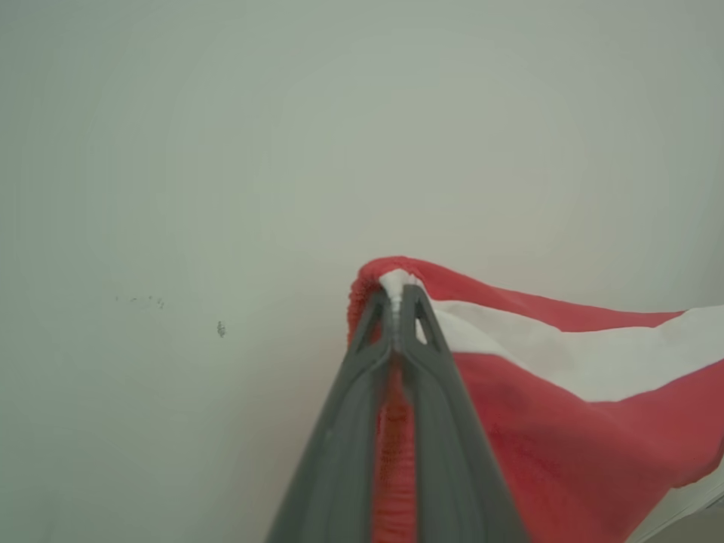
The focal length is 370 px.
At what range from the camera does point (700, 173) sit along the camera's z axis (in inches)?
15.01

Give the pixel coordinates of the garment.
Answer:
(587, 422)

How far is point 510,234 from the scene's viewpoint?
0.286 metres

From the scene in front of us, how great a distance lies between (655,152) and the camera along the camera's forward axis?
334mm

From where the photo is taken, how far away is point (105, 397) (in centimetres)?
20.4

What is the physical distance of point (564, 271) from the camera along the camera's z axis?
0.326 meters

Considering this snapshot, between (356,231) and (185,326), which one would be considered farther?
(356,231)

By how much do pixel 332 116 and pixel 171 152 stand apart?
0.087m

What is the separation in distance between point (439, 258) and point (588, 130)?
0.550 feet

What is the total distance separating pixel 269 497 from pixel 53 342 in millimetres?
176

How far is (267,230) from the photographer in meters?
0.216

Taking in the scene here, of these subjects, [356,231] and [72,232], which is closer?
[72,232]

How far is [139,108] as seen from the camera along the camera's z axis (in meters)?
0.180

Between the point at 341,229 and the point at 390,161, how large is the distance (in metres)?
0.054

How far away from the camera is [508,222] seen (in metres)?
0.282

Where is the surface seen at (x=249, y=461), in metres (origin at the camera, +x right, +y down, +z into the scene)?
(-0.078, 0.132, 0.250)

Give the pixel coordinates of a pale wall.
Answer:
(134, 151)

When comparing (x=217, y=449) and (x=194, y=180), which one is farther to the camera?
(x=217, y=449)

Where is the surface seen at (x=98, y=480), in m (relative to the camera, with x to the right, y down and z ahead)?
(-0.155, 0.123, 0.213)
